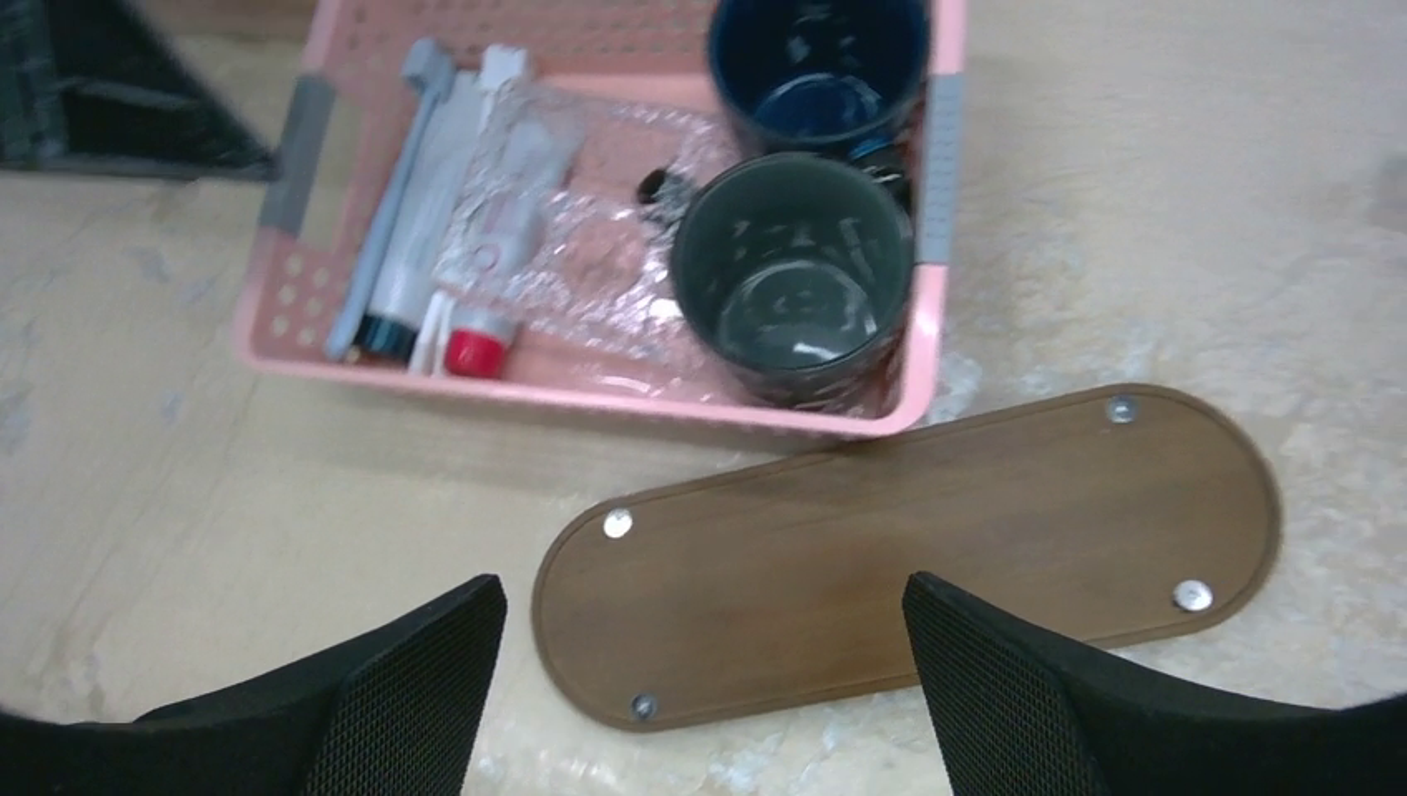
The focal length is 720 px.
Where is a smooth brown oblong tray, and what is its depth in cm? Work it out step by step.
Position in the image: (1072, 501)
Edges: (533, 624), (1273, 486)
Span in pixels = √((1273 − 533)² + (624 − 486)²) = 753 px
Real span ≈ 31.0 cm
Distance = focal length × real span ÷ span in pixels = 720 × 31.0 ÷ 753 = 29.6 cm
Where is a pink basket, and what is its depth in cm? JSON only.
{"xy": [618, 48], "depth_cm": 37.8}
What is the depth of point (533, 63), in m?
0.385
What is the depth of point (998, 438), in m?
0.301
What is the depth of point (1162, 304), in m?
0.325
